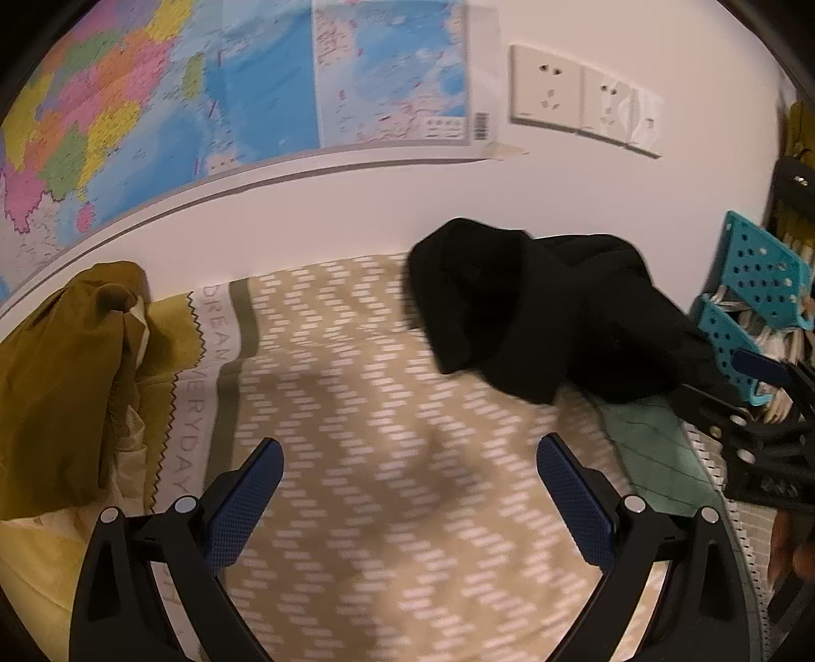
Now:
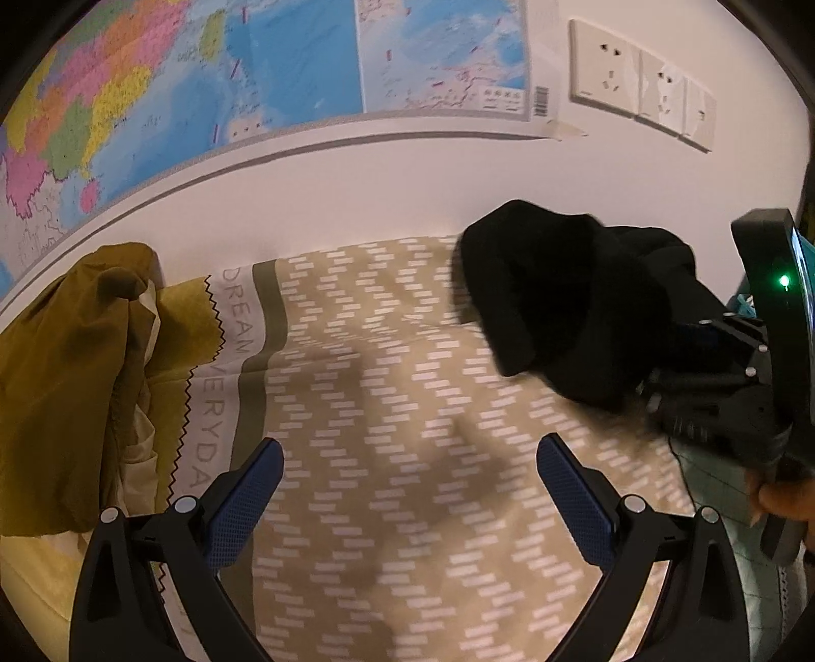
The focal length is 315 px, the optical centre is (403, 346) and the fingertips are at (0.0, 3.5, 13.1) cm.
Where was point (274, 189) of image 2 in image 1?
[246, 216]
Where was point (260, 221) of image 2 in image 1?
[234, 244]
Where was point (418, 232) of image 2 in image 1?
[371, 251]
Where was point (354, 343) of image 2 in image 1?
[314, 349]
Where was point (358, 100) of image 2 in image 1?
[316, 137]
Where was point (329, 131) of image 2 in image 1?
[292, 165]
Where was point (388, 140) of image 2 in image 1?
[343, 171]
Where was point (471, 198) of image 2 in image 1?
[417, 218]
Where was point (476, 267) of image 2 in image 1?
[422, 280]
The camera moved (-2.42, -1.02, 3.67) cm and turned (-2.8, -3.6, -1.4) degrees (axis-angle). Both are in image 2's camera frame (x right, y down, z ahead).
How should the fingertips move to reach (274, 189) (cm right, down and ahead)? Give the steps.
In image 1: (246, 216)
Lens distortion: too large to triangulate
Depth by eye ~ 22.6 cm
Right of the camera ~ -10.9 cm
Down from the camera ~ -13.3 cm
Offset = (right, down, depth) - fingertips = (-10.9, -13.3, 22.6) - (0.0, 3.5, 13.1) = (-10.9, -16.8, 9.5) cm
Would closing now pinch that exact spot? no
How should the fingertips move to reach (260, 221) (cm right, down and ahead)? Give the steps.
In image 1: (234, 244)
Lens distortion: too large to triangulate
Depth by eye ~ 24.4 cm
Right of the camera ~ -12.8 cm
Down from the camera ~ -11.1 cm
Offset = (right, down, depth) - fingertips = (-12.8, -11.1, 24.4) - (0.0, 3.5, 13.1) = (-12.8, -14.6, 11.3) cm
Would closing now pinch that exact spot? no
